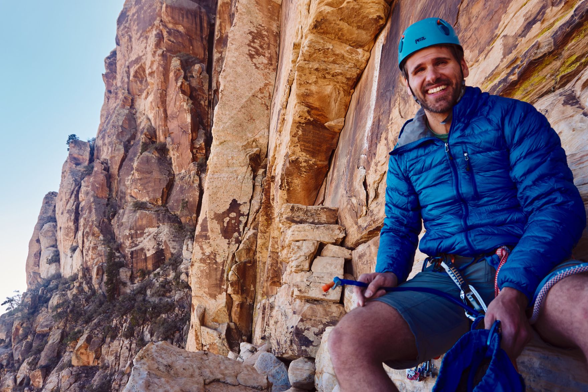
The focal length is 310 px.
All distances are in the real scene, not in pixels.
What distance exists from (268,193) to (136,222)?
15125 millimetres

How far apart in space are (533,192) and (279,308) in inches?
169

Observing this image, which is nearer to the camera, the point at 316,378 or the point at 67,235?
the point at 316,378

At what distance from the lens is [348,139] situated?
5505 millimetres

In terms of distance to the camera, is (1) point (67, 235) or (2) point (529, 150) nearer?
(2) point (529, 150)

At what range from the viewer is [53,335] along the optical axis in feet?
66.9

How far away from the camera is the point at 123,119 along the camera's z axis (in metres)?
24.7

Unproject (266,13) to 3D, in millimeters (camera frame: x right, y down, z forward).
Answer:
(-970, -6461, 10925)

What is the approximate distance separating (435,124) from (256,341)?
8.07 metres

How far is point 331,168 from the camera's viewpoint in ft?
21.2

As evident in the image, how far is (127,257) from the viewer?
21240mm

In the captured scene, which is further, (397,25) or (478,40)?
(397,25)

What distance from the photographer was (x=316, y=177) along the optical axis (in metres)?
6.83

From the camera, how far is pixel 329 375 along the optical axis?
3.00 m

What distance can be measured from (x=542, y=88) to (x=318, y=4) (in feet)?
11.7

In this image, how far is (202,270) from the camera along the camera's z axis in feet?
34.4

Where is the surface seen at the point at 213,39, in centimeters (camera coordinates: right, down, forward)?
(-639, -1234, 2440)

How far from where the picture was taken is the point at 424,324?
3.84ft

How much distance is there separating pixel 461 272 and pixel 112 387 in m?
20.6

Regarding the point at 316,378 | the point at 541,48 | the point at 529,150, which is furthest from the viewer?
the point at 316,378

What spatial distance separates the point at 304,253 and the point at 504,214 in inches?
137

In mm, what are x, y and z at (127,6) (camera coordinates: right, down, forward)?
(-14653, -16628, 27009)

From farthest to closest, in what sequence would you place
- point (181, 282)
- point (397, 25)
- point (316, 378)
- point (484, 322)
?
1. point (181, 282)
2. point (397, 25)
3. point (316, 378)
4. point (484, 322)
